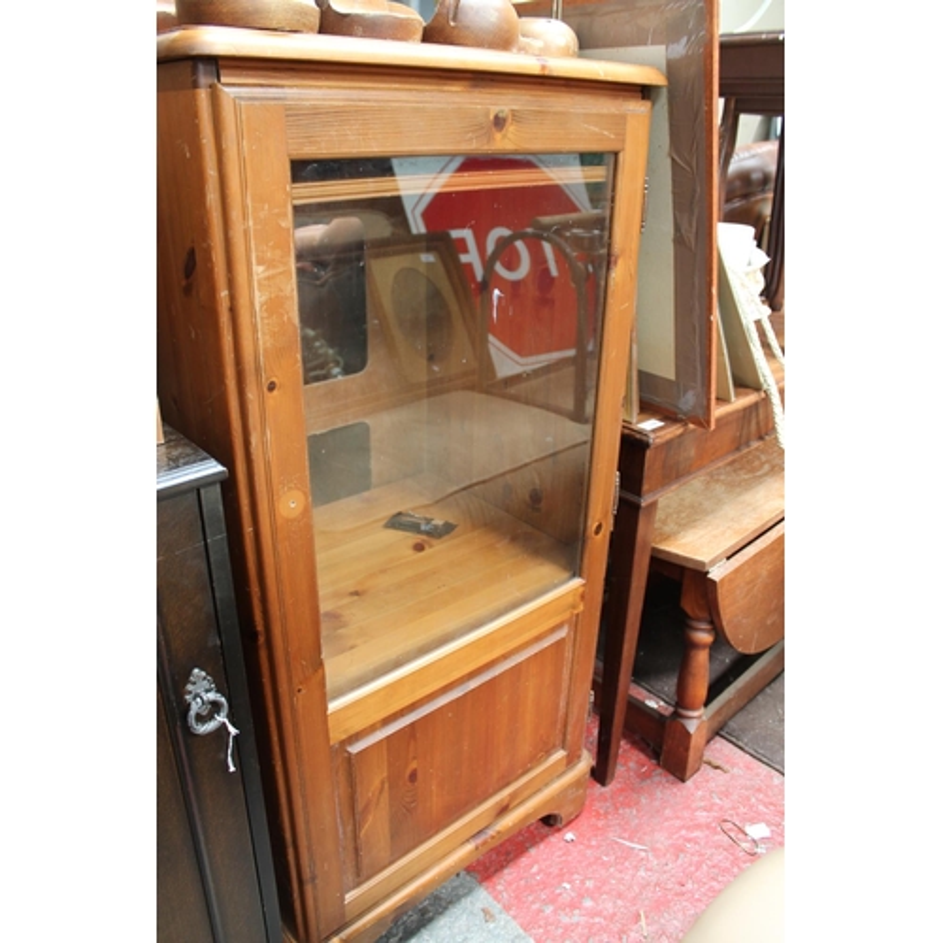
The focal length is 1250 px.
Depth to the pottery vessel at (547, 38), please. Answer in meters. 1.54
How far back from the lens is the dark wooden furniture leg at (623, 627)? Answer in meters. 2.03
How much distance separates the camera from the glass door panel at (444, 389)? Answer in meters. 1.94
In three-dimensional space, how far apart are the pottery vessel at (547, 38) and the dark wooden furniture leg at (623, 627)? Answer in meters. 0.94
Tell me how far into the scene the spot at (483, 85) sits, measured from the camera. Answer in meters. 1.41
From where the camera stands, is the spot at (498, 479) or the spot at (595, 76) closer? spot at (595, 76)
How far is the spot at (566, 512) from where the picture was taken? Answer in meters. 1.83
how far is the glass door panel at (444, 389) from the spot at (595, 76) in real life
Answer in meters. 0.60
